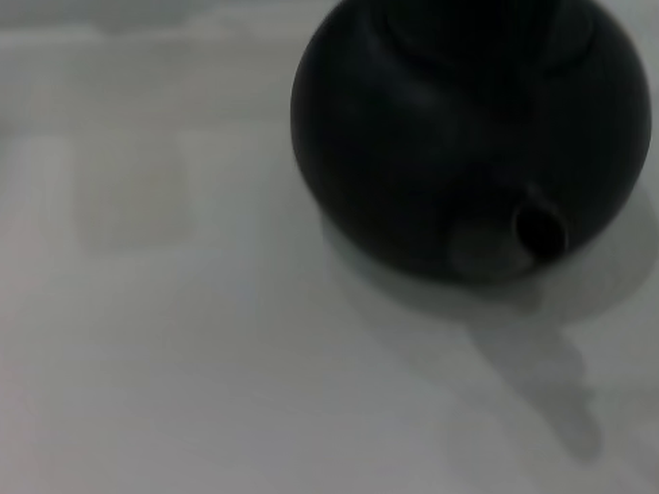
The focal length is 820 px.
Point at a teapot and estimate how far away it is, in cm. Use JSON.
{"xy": [471, 108], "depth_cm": 25.3}
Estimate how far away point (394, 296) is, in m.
0.308
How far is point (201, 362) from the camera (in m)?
0.285
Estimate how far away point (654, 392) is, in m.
0.282
